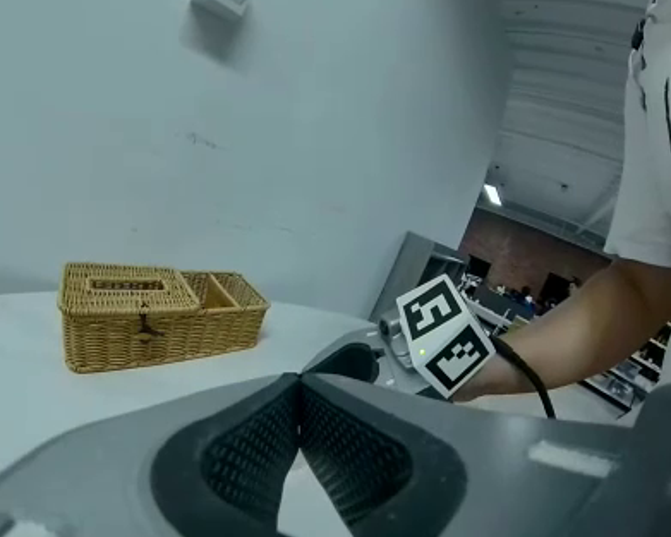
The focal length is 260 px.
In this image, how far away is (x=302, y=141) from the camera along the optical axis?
1.889 feet

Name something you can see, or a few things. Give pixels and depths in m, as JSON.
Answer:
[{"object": "wicker basket", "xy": [153, 316], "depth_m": 0.277}]

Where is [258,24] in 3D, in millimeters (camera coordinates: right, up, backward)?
(-132, 476, -368)

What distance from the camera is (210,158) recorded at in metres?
0.44

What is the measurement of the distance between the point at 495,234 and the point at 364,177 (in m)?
5.72

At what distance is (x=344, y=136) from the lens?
2.175 ft

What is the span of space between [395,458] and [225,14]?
0.59 metres

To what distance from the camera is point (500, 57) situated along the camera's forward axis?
133.9cm

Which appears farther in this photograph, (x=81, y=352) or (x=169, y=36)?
(x=169, y=36)

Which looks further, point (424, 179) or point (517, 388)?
point (424, 179)

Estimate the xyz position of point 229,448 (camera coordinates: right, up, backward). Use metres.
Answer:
(-0.027, -0.050, -0.060)

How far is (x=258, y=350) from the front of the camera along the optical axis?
0.46 metres

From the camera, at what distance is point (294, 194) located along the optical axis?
0.63 meters

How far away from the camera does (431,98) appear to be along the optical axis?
35.40 inches

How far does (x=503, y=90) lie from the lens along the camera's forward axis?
156.5 cm

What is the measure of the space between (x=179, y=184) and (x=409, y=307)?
1.451 ft

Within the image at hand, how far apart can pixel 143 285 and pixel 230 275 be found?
0.20m
